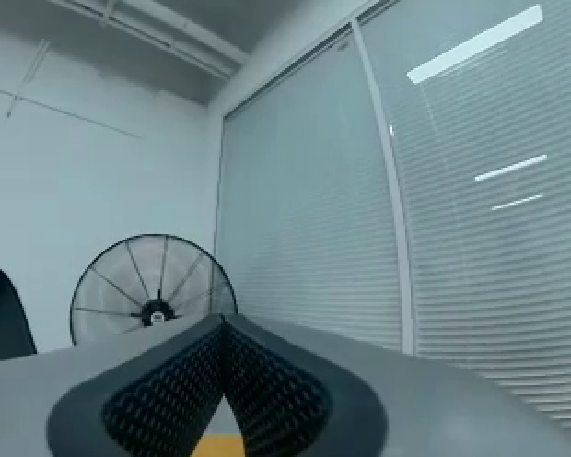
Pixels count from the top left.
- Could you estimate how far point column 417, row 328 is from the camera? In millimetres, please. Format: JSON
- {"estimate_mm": 794}
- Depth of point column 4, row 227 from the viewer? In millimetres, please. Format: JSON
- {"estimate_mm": 980}
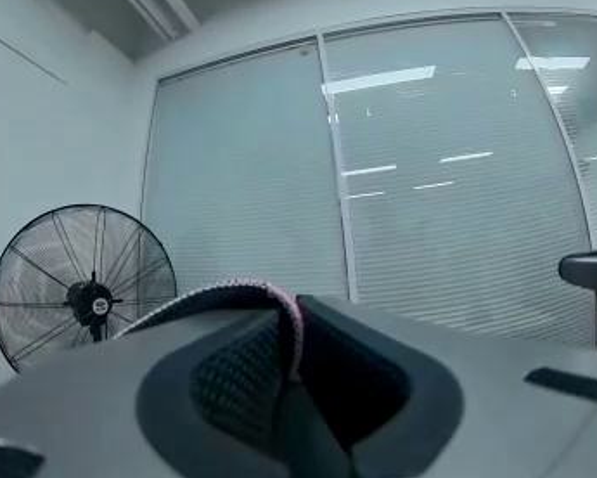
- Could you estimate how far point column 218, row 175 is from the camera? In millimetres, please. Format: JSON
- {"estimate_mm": 1189}
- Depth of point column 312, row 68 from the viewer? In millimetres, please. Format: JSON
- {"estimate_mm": 1131}
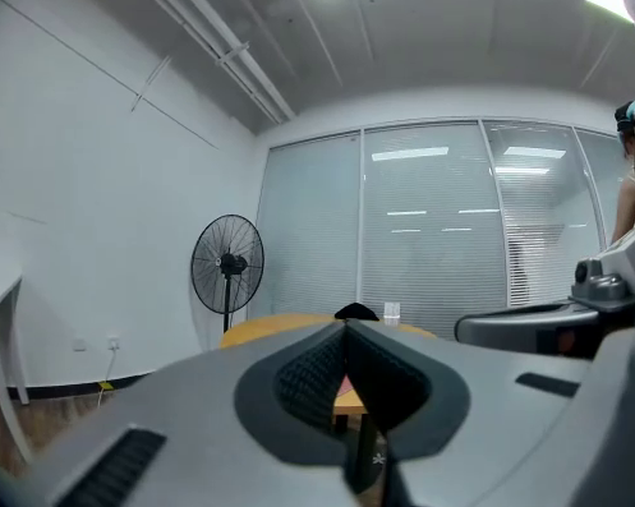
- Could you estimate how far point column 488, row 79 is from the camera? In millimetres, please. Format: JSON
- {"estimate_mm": 1024}
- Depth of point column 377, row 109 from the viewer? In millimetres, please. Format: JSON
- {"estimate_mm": 1499}
